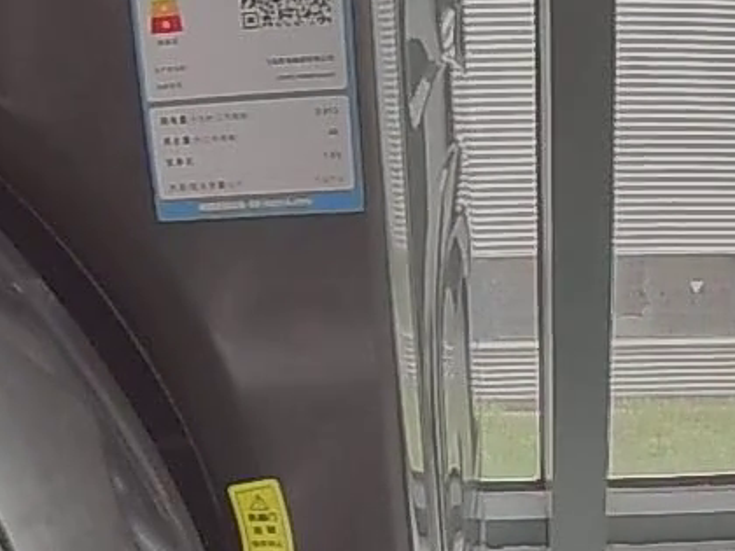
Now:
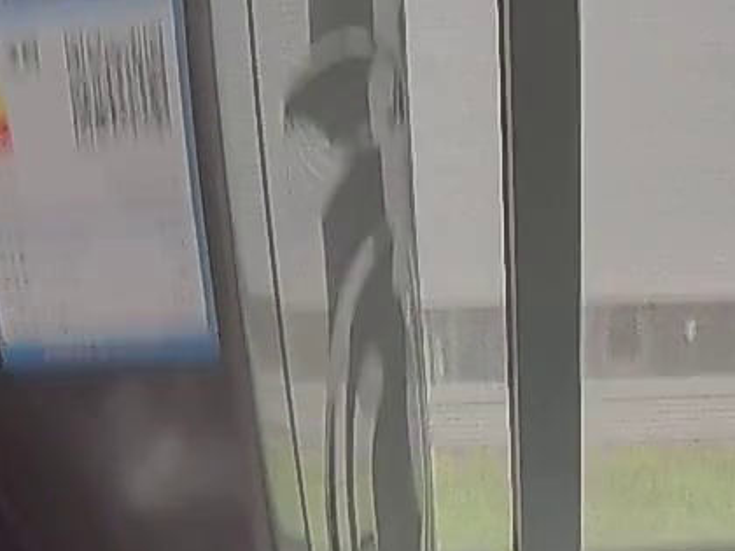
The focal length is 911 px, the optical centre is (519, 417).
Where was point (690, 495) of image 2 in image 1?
[695, 449]
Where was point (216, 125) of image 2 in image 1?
[367, 19]
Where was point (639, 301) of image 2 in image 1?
[648, 256]
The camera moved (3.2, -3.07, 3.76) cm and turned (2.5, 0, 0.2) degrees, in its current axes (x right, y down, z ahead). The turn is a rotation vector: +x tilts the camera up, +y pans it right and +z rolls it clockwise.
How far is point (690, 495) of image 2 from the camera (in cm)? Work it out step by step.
Match in image 1: (695, 449)
Lens distortion: small
Without the rotation = (695, 449) rotated by (-2.5, 0, -0.2) degrees = (696, 488)
Parallax in y = 488 - 495 = -7 px, too small to triangulate
Depth by eye ≈ 115.4 cm
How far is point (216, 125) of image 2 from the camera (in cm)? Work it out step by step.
Match in image 1: (367, 19)
Lens distortion: too large to triangulate
Depth by eye ≈ 21.6 cm
